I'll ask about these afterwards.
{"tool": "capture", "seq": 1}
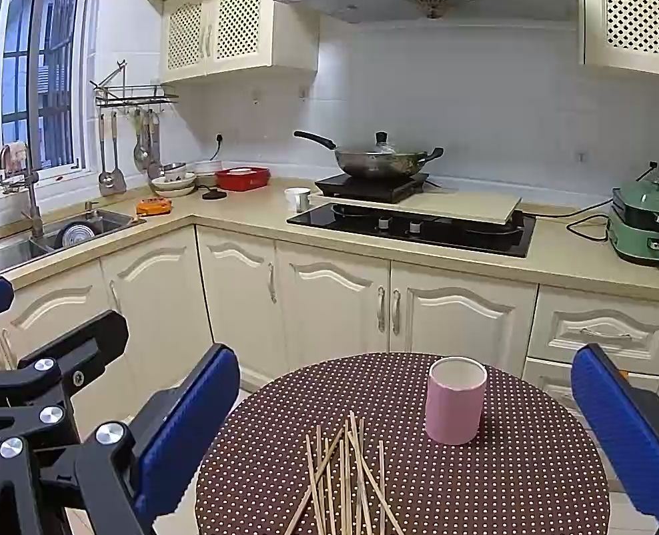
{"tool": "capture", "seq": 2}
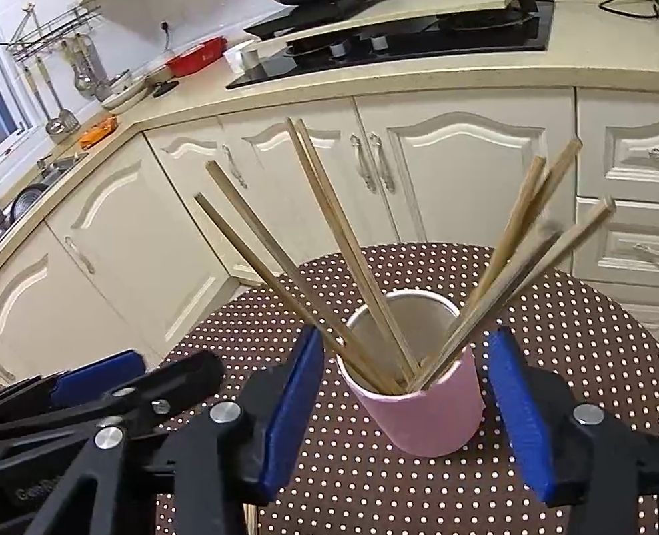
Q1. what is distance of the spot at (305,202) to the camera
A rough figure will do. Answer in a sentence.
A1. It's 101 cm away.

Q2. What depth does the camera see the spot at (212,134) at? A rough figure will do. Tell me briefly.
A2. Roughly 99 cm.

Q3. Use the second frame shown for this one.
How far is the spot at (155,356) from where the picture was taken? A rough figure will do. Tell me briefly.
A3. Looks like 131 cm.

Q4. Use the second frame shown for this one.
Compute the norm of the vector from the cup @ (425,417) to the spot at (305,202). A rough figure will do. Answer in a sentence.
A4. My estimate is 83 cm.

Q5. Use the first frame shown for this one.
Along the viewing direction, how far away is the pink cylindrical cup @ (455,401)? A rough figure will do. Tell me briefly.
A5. Approximately 49 cm.

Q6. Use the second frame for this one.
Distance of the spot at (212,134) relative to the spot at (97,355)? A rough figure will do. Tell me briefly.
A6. About 75 cm.

